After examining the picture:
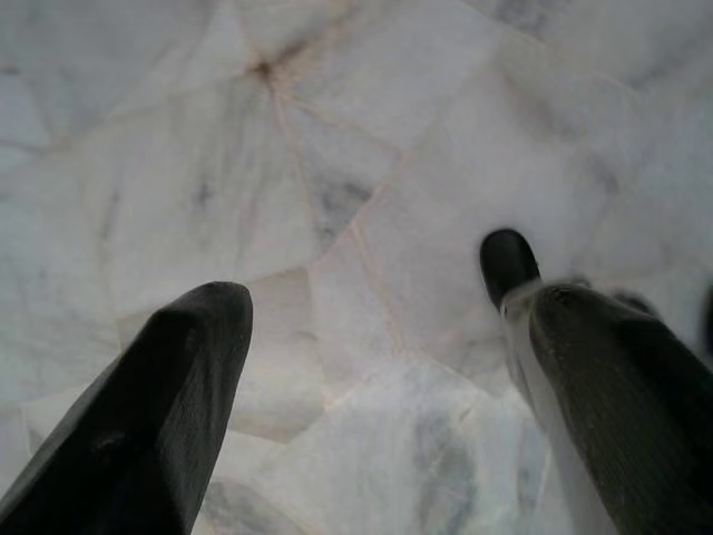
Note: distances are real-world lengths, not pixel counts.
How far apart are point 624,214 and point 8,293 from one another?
1065mm

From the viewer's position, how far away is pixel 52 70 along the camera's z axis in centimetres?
86.5

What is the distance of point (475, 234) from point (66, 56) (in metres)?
0.837

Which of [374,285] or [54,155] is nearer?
[374,285]

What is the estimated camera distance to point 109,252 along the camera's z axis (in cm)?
79.3

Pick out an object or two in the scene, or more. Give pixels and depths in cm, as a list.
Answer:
- marble floor [369,134]: 68.1 cm

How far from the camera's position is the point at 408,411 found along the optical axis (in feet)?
2.245

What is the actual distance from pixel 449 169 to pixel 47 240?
73.9 cm

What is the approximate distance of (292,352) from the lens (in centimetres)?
71.2

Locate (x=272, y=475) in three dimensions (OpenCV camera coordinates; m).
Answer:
(-0.143, 0.335, 0.726)

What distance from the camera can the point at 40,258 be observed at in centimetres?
83.9

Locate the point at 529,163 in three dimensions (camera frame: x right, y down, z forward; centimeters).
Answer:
(24.0, -14.8, 64.7)

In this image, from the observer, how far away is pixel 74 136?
2.758ft

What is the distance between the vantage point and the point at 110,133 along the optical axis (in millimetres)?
812

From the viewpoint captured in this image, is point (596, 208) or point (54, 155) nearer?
point (596, 208)

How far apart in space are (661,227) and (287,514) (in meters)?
0.705

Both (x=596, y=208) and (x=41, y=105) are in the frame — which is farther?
(x=41, y=105)

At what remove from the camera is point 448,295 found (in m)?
0.669
